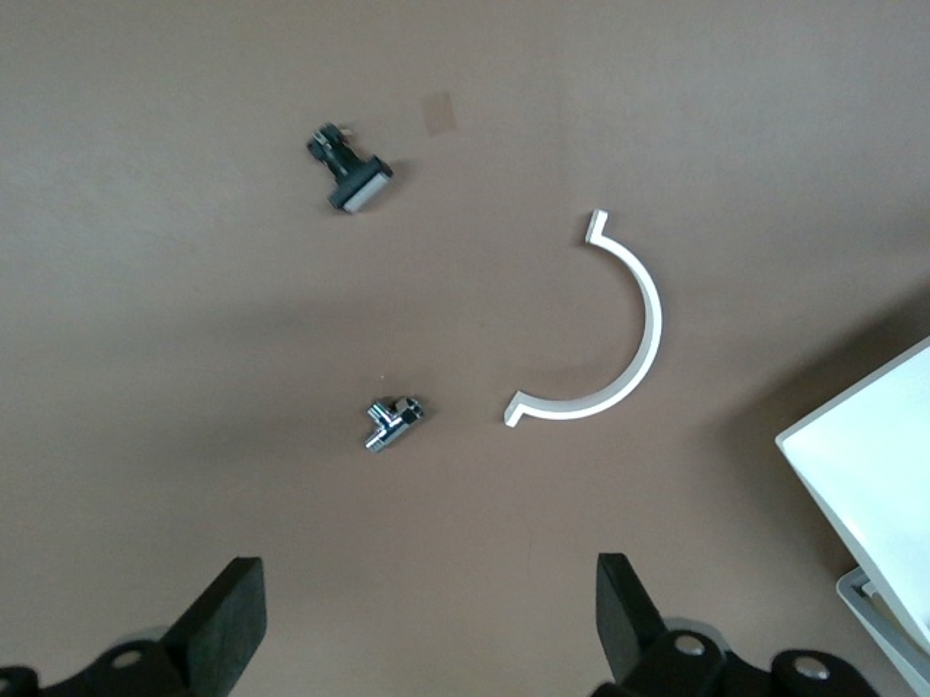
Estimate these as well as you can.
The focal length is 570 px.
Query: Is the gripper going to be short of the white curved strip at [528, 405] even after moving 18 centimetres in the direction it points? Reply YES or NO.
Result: YES
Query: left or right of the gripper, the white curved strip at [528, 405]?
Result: I'm going with right.
